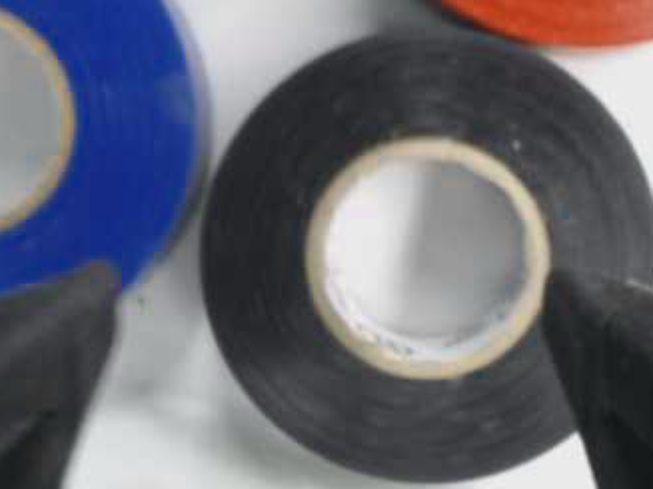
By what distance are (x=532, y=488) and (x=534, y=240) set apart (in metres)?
0.05

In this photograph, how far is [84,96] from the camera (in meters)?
0.20

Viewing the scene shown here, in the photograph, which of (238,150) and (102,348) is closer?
(102,348)

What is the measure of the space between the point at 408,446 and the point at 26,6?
0.295 ft

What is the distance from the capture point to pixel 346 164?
0.19 m

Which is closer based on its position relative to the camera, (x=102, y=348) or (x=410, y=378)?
(x=102, y=348)

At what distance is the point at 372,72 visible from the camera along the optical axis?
0.19 m

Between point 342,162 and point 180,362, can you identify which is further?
point 180,362

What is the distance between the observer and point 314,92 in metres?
0.19

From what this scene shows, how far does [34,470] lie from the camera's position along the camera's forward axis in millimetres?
140

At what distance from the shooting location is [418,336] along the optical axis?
215mm

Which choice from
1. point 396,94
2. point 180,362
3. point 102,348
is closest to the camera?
point 102,348

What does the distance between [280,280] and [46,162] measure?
44 mm

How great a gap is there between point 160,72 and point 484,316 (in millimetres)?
68

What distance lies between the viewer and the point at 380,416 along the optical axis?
0.645 ft

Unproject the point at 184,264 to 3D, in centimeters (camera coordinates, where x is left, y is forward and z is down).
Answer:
(2.4, 21.6, 0.3)

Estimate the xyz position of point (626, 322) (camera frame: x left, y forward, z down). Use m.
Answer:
(-0.032, 0.138, 0.008)

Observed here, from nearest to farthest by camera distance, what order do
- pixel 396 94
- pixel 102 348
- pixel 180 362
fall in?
pixel 102 348 < pixel 396 94 < pixel 180 362

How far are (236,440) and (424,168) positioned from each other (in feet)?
0.18

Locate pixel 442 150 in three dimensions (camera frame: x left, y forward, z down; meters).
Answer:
(-0.018, 0.194, -0.014)

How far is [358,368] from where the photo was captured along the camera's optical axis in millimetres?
196

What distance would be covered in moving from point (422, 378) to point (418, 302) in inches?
0.86

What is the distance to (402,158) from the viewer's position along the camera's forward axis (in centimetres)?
19.5
